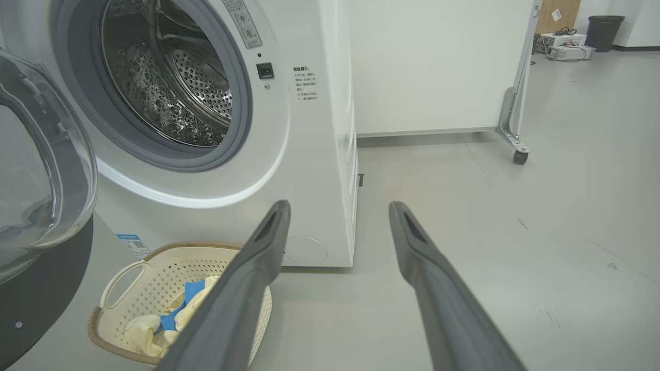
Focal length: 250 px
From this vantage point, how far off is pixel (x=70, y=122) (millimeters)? about 415 mm
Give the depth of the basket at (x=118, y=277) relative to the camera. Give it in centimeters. about 46.0 cm
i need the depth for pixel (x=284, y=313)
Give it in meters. about 0.530 m
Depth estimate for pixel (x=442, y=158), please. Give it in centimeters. about 95.3 cm
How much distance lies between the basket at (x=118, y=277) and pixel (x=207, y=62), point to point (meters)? about 0.530 m
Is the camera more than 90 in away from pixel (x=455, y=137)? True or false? false
